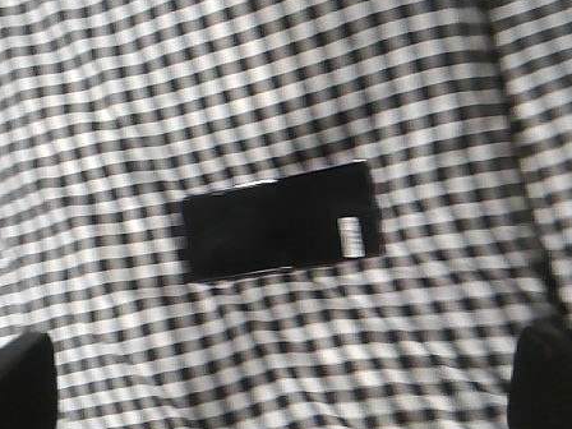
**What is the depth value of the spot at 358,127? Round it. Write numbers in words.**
Forty-seven centimetres

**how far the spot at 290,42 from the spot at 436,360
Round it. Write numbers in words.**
Twenty-six centimetres

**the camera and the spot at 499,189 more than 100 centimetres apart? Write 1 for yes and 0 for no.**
0

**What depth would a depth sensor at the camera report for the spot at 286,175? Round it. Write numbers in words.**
Fifty centimetres

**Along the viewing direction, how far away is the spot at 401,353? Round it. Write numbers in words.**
Forty-seven centimetres

